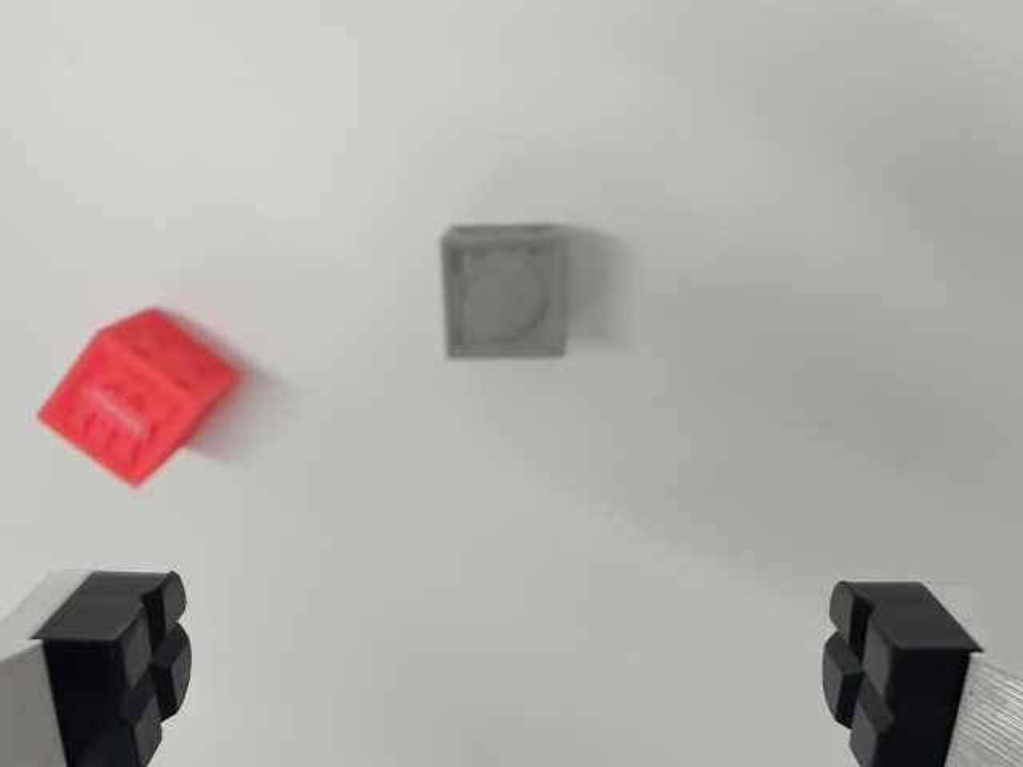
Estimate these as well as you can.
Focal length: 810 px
In Hebrew reading order, which of the grey cube seen at (505, 299) or the red cube seen at (144, 384) would be read first? -> the grey cube
To reach the red cube seen at (144, 384) starting at the grey cube seen at (505, 299), which would be the wrong way to move in the image, left or right? -> right
